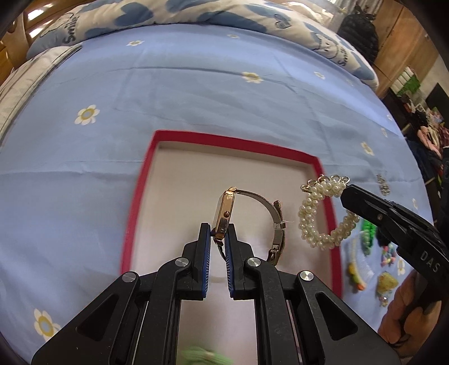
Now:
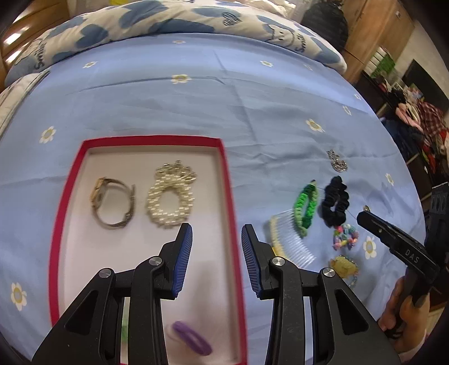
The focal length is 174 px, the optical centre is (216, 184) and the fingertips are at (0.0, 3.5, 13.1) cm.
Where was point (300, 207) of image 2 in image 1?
[367, 228]
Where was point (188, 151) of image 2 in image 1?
[283, 164]
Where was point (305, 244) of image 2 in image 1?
[367, 262]
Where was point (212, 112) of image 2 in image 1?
[294, 122]
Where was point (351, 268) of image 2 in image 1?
[395, 282]
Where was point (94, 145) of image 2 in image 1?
[169, 138]
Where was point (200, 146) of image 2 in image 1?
[296, 161]
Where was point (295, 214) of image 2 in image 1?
[363, 235]
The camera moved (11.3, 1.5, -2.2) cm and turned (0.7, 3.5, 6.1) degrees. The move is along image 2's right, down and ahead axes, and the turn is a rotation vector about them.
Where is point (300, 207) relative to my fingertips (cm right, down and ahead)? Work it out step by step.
In image 1: (367, 228)
Lens distortion: too large to triangulate
Depth by eye ≈ 22.3 cm
Right of the camera ≈ 11.8 cm
Down from the camera ≈ 3.1 cm
Offset = (right, down, depth) - fingertips = (11.8, 3.1, 22.3) - (0.0, 3.5, 13.1) = (11.8, -0.4, 9.2) cm
Between the fingers? no
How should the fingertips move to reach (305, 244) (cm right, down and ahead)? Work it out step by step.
In image 1: (367, 262)
Lens distortion: too large to triangulate
Depth by eye ≈ 20.7 cm
Right of the camera ≈ 12.2 cm
Down from the camera ≈ 8.2 cm
Offset = (right, down, depth) - fingertips = (12.2, 8.2, 20.7) - (0.0, 3.5, 13.1) = (12.2, 4.7, 7.6) cm
Between the fingers? no
